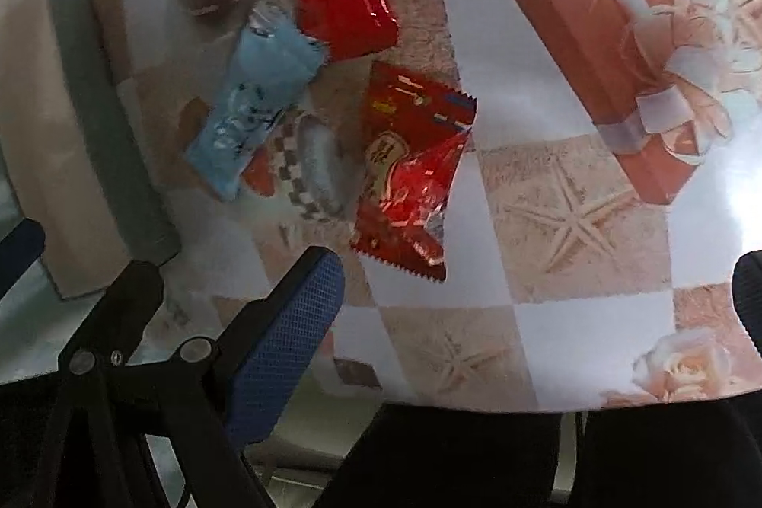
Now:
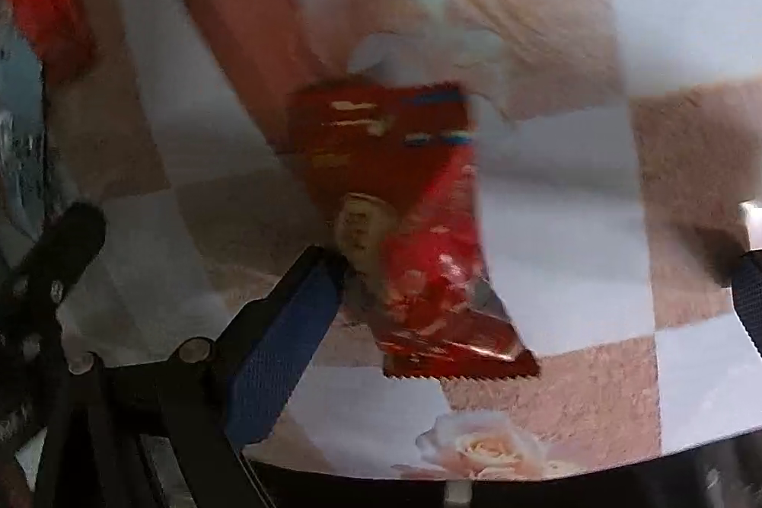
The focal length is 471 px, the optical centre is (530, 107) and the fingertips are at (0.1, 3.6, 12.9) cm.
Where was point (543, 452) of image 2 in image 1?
[729, 367]
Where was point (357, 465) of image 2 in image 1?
[565, 396]
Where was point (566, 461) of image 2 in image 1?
[741, 377]
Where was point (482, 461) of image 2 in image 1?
[680, 381]
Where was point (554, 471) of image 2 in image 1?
[730, 388]
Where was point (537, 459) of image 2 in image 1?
[722, 375]
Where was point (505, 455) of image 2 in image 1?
[700, 372]
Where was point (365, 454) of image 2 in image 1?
[579, 383]
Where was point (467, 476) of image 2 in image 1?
[661, 398]
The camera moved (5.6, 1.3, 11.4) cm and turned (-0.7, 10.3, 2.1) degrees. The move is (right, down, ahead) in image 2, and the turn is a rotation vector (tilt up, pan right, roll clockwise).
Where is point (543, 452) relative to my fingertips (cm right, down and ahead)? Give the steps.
In image 1: (729, 367)
Lens distortion: too large to triangulate
Depth ≈ 13.6 cm
Right of the camera ≈ 0.5 cm
Down from the camera ≈ 12.4 cm
Offset = (right, down, depth) - fingertips = (0.5, 12.4, 13.6) - (0.1, 3.6, 12.9) = (0.4, 8.8, 0.7) cm
Would closing now pinch that exact spot? no
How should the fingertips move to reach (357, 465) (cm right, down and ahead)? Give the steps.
In image 1: (565, 396)
Lens distortion: too large to triangulate
Depth ≈ 13.8 cm
Right of the camera ≈ -6.9 cm
Down from the camera ≈ 14.3 cm
Offset = (right, down, depth) - fingertips = (-6.9, 14.3, 13.8) - (0.1, 3.6, 12.9) = (-7.0, 10.7, 0.9) cm
Would closing now pinch that exact spot? no
